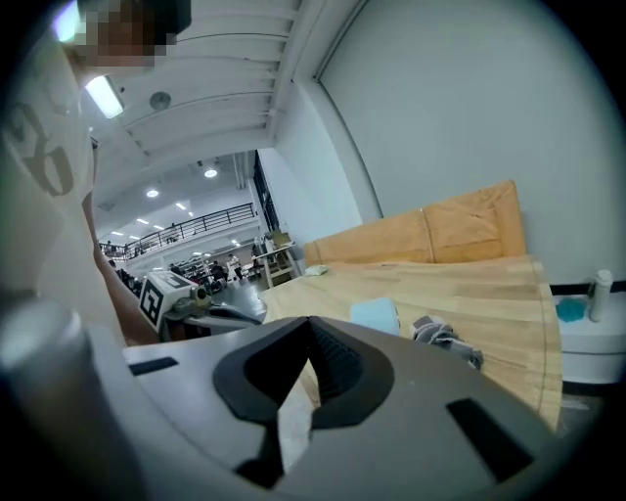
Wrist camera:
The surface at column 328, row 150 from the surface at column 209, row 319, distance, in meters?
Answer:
1.28m
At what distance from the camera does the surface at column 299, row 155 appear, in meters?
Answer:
1.49m
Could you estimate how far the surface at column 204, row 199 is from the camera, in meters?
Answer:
5.12m
